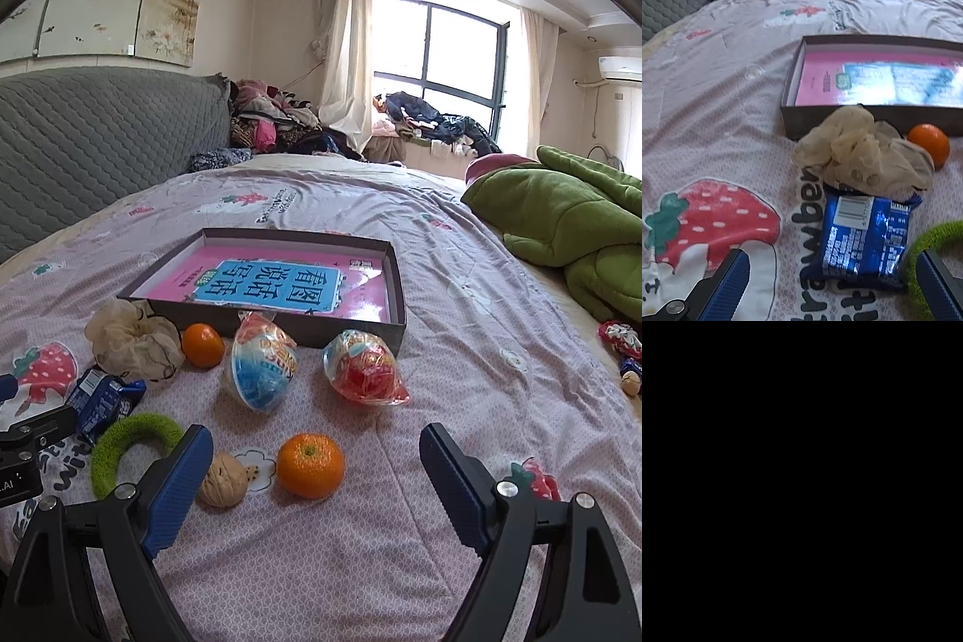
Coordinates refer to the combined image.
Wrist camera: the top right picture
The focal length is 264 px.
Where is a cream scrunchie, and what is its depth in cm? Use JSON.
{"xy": [861, 153], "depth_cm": 16.7}
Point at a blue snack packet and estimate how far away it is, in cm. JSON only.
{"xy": [864, 238], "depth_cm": 15.2}
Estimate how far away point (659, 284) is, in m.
0.148
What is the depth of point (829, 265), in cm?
14.6
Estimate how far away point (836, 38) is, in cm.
37.9
